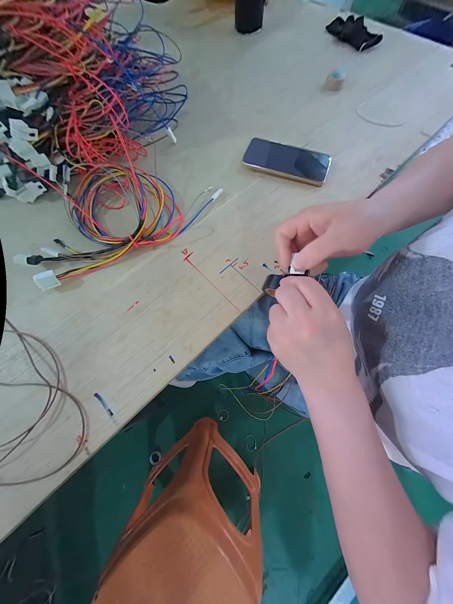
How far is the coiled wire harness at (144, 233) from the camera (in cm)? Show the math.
Edges: (30, 266), (222, 189)
Actual size ≈ 35.8 cm
Apparent size = √((222 − 30)² + (266 − 189)²) = 207 px
Focal length ≈ 190 px
Distance = focal length × actual size ÷ apparent size = 190 × 35.8 ÷ 207 = 32.9 cm
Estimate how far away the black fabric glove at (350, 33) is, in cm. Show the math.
Edges: (337, 17), (370, 48)
Actual size ≈ 12.4 cm
Apparent size = √((370 − 337)² + (48 − 17)²) = 45 px
Distance = focal length × actual size ÷ apparent size = 190 × 12.4 ÷ 45 = 52.4 cm
